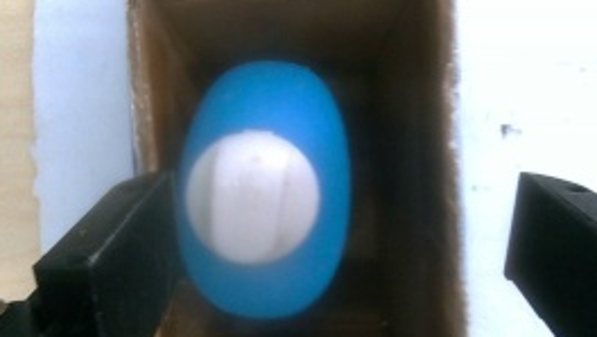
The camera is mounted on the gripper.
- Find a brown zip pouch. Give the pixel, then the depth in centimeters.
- I don't see the brown zip pouch anywhere in the frame.
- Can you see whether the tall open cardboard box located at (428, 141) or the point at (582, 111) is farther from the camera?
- The point at (582, 111) is deeper.
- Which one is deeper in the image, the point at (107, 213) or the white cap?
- The white cap is further.
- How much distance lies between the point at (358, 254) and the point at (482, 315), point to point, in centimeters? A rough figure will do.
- Approximately 9cm.
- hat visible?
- no
